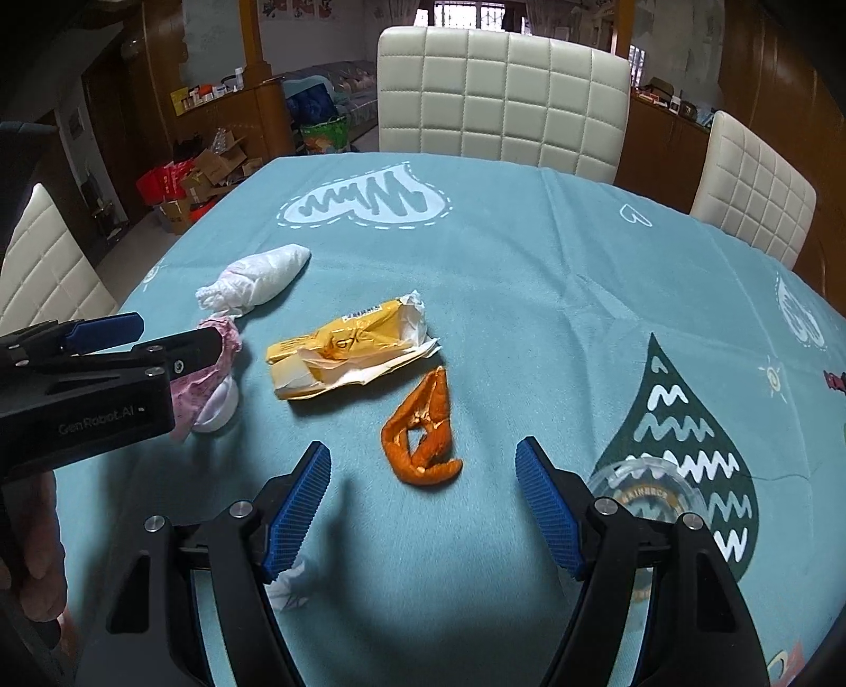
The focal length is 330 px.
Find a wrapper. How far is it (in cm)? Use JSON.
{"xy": [344, 349], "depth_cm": 15.6}
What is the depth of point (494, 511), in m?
0.128
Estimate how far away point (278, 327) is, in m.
0.191
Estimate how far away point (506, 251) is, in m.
0.231
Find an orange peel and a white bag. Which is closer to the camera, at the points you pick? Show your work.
Orange peel: at (423, 428), depth ≈ 15.0 cm
White bag: at (254, 283), depth ≈ 18.3 cm
Depths: 15.0 < 18.3
Answer: orange peel
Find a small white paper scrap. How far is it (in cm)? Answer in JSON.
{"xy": [288, 584], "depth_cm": 10.7}
